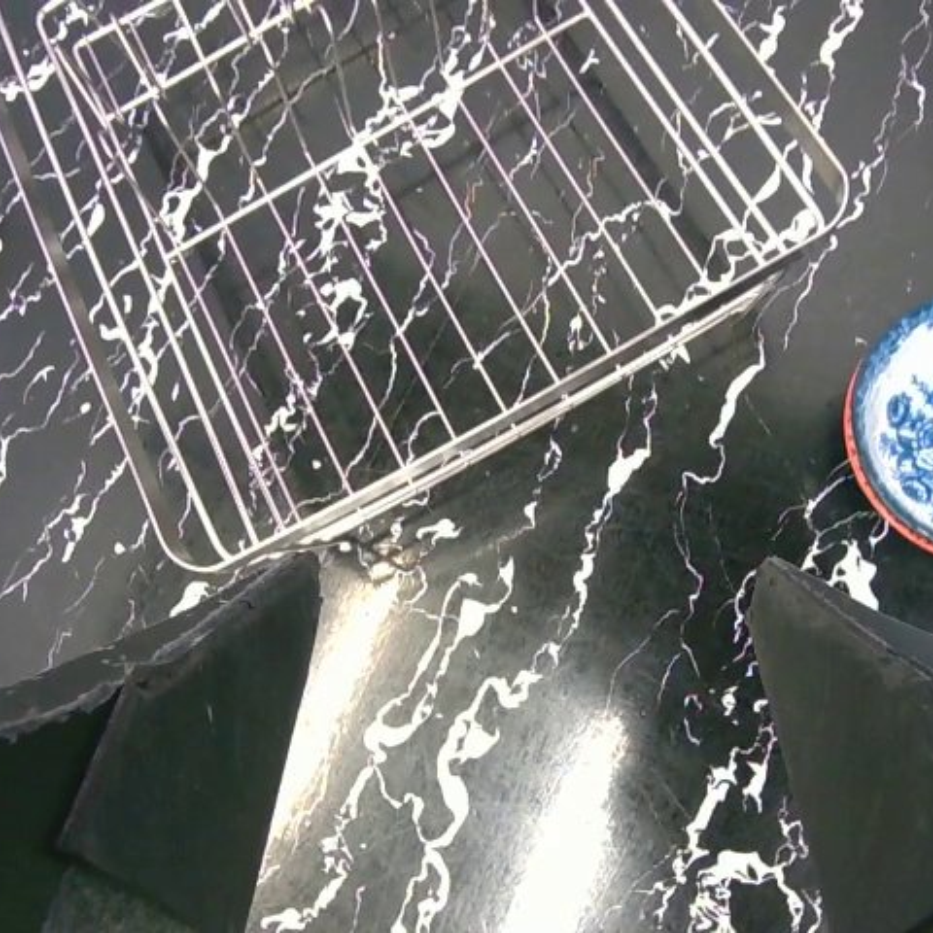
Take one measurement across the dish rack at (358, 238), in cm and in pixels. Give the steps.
True size ≈ 43.5 cm
Edge pixels: (65, 302), (737, 31)
Size in the image = √((737 - 65)² + (302 - 31)²) = 725 px
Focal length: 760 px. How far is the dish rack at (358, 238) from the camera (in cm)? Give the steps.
Depth = focal length × true size / size in the image = 760 × 43.5 / 725 = 45.6 cm
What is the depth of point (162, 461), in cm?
43.8
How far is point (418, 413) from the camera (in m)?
0.419
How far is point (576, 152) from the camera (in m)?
0.433
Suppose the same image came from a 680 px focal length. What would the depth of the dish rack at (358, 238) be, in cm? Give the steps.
Depth = focal length × true size / size in the image = 680 × 43.5 / 725 = 40.8 cm
